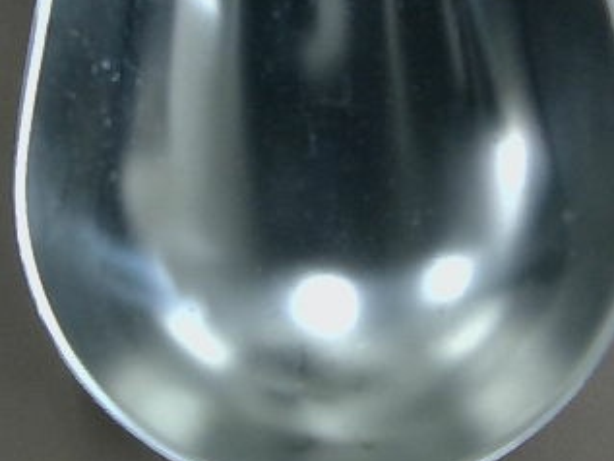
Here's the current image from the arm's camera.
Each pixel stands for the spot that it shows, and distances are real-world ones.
As the crow flies, pixel (103, 74) to pixel (204, 210) is 3 cm.
From the lens, pixel (560, 78) is about 16 cm away.
Going straight from pixel (256, 55) to pixel (560, 78) covers 6 cm.
